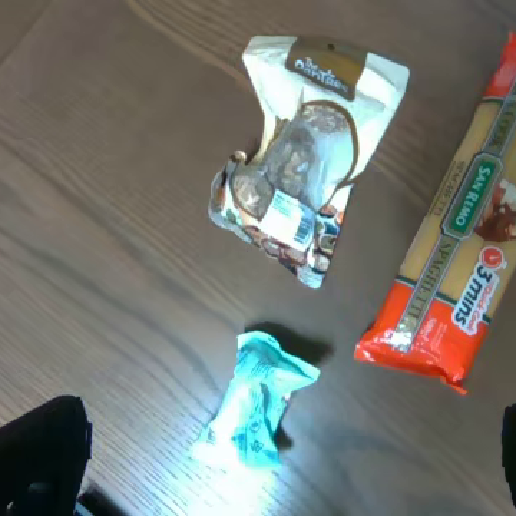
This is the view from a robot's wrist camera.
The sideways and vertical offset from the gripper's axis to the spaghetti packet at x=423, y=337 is 11 cm right and 15 cm down.
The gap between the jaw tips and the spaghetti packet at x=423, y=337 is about 31 cm.
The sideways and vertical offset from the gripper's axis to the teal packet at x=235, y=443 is 5 cm left and 23 cm down.
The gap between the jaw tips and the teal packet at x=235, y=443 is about 31 cm.
